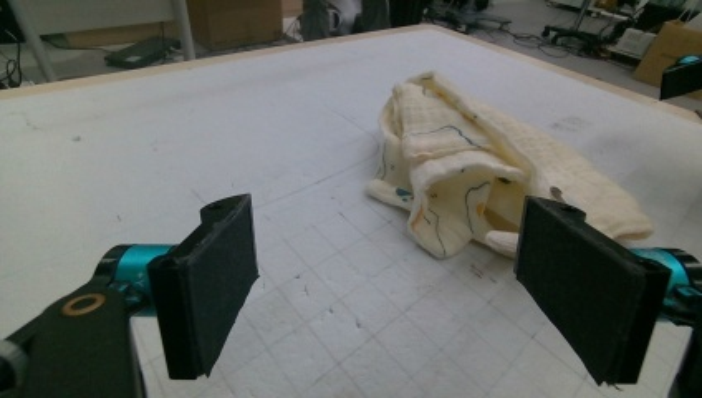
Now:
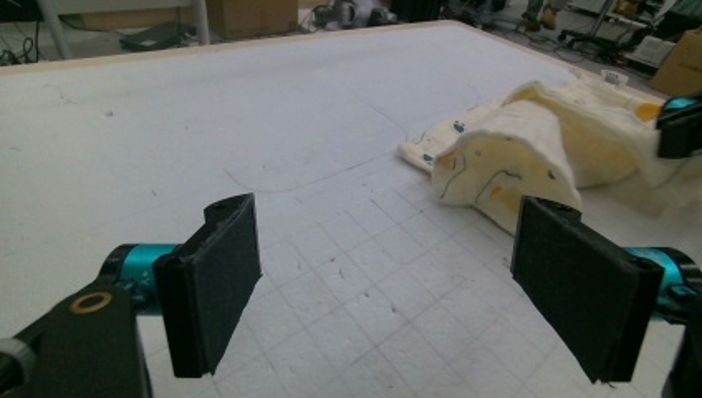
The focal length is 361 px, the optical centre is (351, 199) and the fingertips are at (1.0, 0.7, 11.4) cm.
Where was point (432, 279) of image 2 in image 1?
[399, 291]
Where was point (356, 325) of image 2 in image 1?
[319, 343]
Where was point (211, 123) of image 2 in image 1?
[180, 143]
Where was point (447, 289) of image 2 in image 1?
[413, 300]
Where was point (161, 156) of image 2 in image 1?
[128, 180]
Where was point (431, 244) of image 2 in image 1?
[399, 255]
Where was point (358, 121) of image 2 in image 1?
[330, 133]
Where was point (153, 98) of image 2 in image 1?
[122, 120]
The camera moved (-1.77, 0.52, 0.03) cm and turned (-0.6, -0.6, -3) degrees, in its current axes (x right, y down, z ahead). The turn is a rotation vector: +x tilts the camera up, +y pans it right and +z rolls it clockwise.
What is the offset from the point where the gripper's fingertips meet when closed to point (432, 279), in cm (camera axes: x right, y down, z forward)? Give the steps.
Match in image 1: (399, 291)
Lens distortion: small
Without the rotation = (399, 291) rotated by (0.6, 0.6, 3) degrees = (398, 290)
Parallax in x = 398 − 432 = -34 px
Pixels from centre = 398 − 351 = 47 px
Depth = (focal length × move right − pixels from centre × move ahead) ÷ parallax = (361 × (-1.77) − 47 × 0.03) ÷ (-34) = (-638.97 − 1.41) ÷ (-34) = -640.38 ÷ (-34) = 18.8 cm
Right of the camera = (x − centre x) × depth ÷ focal length = (432 − 351) × 18.8 ÷ 361 = 4.2 cm
Down from the camera = (y − centre y) × depth ÷ focal length = (279 − 199) × 18.8 ÷ 361 = 4.2 cm
From the fingertips = (right, down, depth) − fingertips = (4.2, 4.2, 18.8) − (1.0, 0.7, 11.4) = (3.2, 3.5, 7.4) cm
Between the fingers? no
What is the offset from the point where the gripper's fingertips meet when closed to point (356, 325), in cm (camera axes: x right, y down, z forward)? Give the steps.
Match in image 1: (319, 343)
Lens distortion: small
Without the rotation = (319, 343) rotated by (0.6, 0.6, 3) degrees = (316, 337)
Parallax in x = 316 − 356 = -40 px
Pixels from centre = 316 − 351 = -35 px
Depth = (focal length × move right − pixels from centre × move ahead) ÷ parallax = (361 × (-1.77) − (-35) × 0.03) ÷ (-40) = (-638.97 − (-1.05)) ÷ (-40) = -637.92 ÷ (-40) = 15.9 cm
Right of the camera = (x − centre x) × depth ÷ focal length = (356 − 351) × 15.9 ÷ 361 = 0.2 cm
Down from the camera = (y − centre y) × depth ÷ focal length = (325 − 199) × 15.9 ÷ 361 = 5.5 cm
From the fingertips = (right, down, depth) − fingertips = (0.2, 5.5, 15.9) − (1.0, 0.7, 11.4) = (-0.8, 4.8, 4.5) cm
Between the fingers? no
